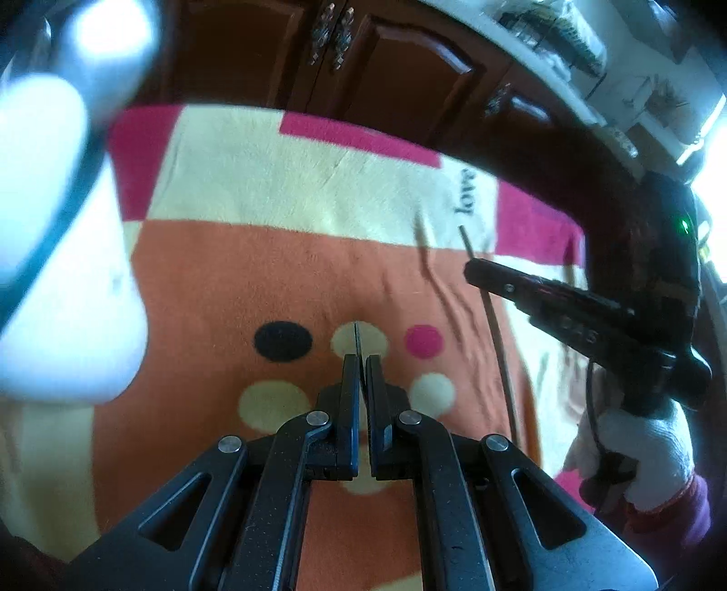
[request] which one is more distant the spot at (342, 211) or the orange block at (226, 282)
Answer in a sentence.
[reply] Of the spot at (342, 211) and the orange block at (226, 282), the one with the larger depth is the spot at (342, 211).
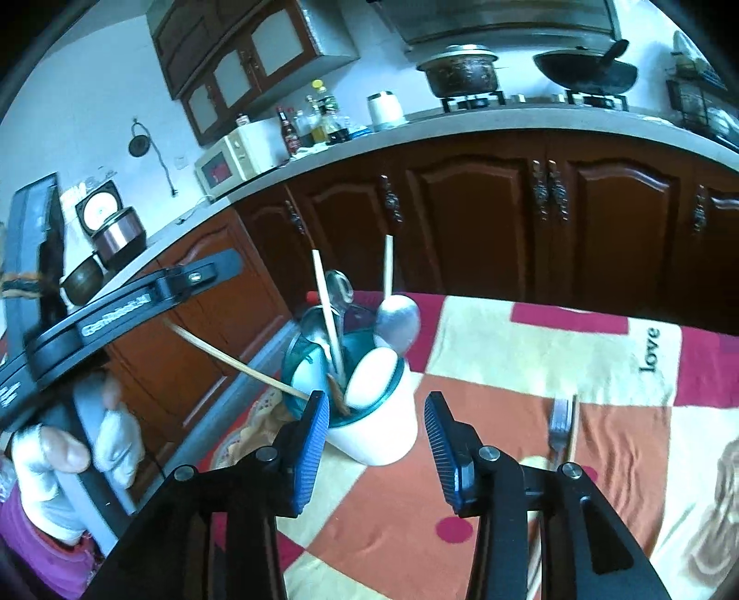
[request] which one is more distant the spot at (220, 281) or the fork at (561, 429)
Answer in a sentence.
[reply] Of the spot at (220, 281) and the fork at (561, 429), the one with the larger depth is the fork at (561, 429).
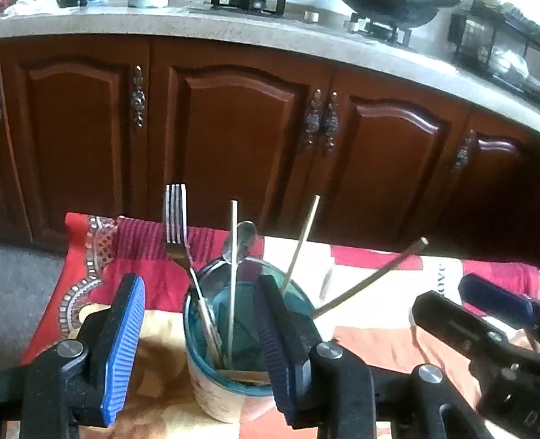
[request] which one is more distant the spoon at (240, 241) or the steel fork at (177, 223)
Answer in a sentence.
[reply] Of the spoon at (240, 241) and the steel fork at (177, 223), the one with the larger depth is the spoon.
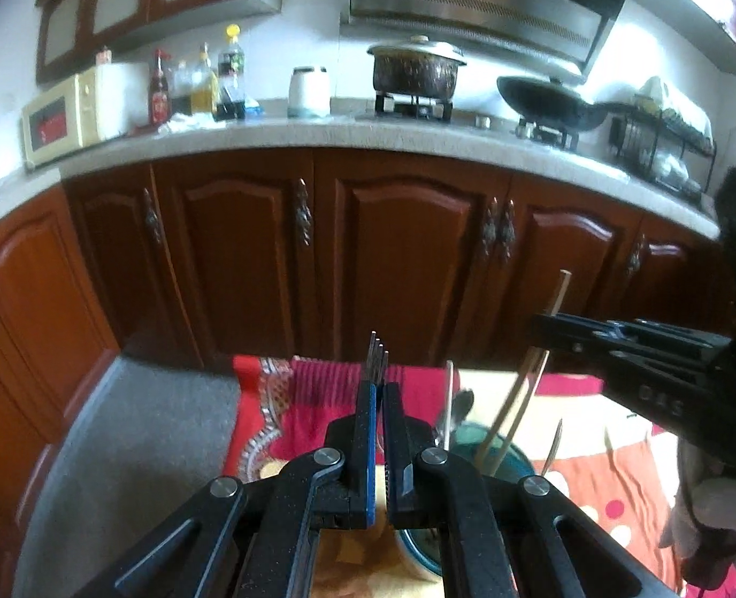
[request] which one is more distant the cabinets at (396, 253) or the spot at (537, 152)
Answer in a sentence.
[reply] Of the cabinets at (396, 253) and the spot at (537, 152), the one with the larger depth is the cabinets at (396, 253).
